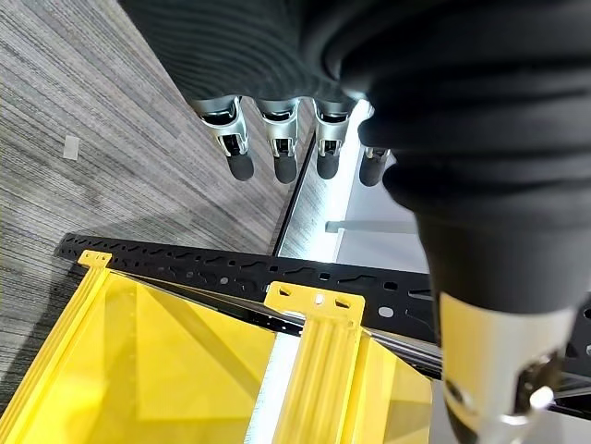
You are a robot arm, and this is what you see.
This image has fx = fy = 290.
In this picture, how far from the camera is point column 297, row 236? Measure in centimetres.
101.8
In this picture, how far from the camera is point column 435, row 85? Measure in centimetres.
4.6
In this picture, how far from the camera is point column 205, row 369? Measure in centimetres.
51.1
In this picture, how far from the camera is point column 334, row 79? Measure in centimetres.
6.3
In this picture, how far from the camera is point column 181, row 357? Measure in centimetres.
47.5
